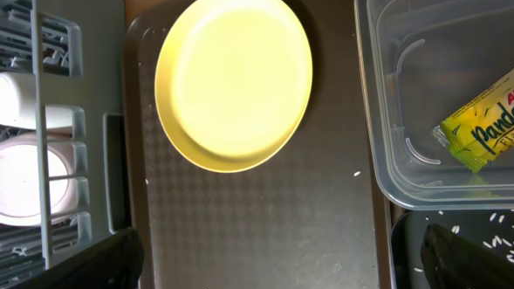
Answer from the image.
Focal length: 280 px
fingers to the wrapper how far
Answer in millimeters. 196 millimetres
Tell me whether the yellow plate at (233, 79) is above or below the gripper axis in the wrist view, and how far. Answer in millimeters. up 12 millimetres
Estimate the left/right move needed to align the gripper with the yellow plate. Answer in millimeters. left 47 millimetres
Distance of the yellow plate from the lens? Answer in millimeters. 299 millimetres
